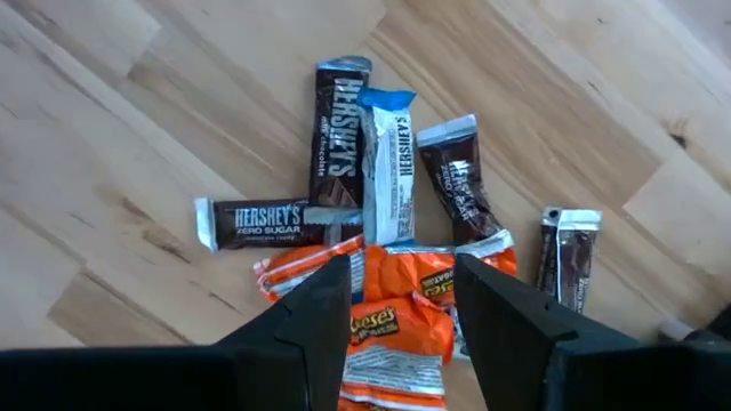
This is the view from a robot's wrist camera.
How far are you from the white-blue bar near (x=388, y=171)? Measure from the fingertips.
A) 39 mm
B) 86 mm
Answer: B
